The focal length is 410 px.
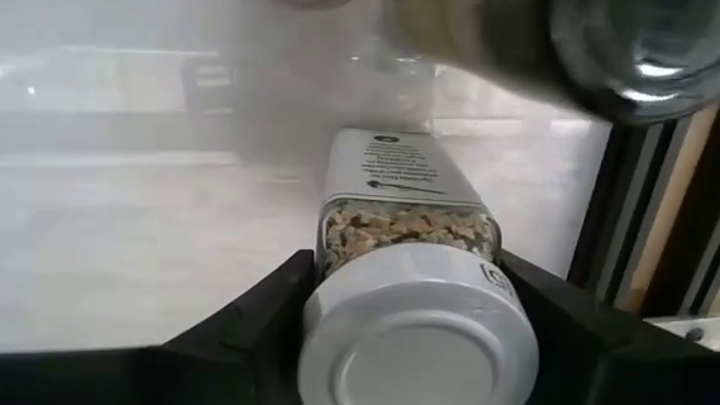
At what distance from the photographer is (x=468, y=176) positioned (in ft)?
0.612

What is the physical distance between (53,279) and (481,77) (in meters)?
0.195

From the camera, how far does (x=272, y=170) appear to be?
0.565 ft

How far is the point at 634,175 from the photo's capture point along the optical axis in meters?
0.184

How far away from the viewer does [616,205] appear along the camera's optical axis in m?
0.193

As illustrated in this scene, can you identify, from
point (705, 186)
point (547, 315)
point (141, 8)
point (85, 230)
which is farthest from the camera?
point (705, 186)

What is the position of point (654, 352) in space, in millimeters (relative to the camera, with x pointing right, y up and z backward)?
(41, -21, -56)

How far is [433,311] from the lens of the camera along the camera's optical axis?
0.073 metres

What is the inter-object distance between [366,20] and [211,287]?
13.4 cm

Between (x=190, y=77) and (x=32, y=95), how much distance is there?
5.6 centimetres

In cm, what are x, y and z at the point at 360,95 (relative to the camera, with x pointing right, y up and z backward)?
(0.0, 4.3, -16.4)

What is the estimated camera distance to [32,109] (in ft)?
0.491

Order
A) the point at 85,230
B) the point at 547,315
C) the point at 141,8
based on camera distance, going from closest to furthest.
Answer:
1. the point at 547,315
2. the point at 141,8
3. the point at 85,230

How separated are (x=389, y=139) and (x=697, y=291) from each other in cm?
20.0

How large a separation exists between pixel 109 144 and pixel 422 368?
145mm

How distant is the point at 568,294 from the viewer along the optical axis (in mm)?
77

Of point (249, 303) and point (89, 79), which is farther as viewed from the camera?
point (89, 79)

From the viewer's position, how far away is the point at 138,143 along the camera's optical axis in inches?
6.30

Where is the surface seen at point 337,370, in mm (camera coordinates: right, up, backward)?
(-4, -31, -77)

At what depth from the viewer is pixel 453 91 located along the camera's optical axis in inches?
6.64

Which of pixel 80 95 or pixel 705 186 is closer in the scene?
pixel 80 95

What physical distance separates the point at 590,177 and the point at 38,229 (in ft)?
0.789
